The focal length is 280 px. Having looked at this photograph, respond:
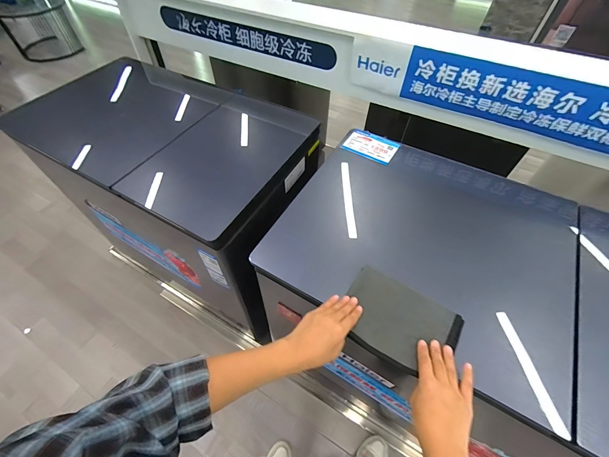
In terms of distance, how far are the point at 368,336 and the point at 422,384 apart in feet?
0.333

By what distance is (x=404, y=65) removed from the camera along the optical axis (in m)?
0.835

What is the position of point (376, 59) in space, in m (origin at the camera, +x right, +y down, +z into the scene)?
(0.213, -0.505, 0.858)

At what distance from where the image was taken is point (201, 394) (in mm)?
330

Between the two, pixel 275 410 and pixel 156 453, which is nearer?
pixel 156 453

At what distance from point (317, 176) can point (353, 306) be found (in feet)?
1.238

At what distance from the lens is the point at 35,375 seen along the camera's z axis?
4.187ft

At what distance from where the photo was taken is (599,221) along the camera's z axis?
0.877 meters

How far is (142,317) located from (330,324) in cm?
134.2

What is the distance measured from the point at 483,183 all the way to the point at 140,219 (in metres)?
1.256

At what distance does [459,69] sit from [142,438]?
991 mm

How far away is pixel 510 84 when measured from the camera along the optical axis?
744 mm

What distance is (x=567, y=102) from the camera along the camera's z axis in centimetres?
71.7

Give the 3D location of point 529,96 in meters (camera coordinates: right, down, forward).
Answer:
(0.571, -0.336, 0.744)

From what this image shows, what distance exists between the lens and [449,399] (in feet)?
1.320

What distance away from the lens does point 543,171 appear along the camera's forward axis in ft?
5.506

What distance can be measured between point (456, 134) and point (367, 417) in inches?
49.13

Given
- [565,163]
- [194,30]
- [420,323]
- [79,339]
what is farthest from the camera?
[565,163]

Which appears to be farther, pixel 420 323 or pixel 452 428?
pixel 420 323

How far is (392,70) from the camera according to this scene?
861 mm

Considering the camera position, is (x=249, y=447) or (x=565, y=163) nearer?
(x=249, y=447)

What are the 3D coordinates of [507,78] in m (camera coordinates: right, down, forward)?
(0.513, -0.380, 0.740)

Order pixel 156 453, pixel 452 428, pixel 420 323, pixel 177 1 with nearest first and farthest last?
pixel 156 453 → pixel 452 428 → pixel 420 323 → pixel 177 1
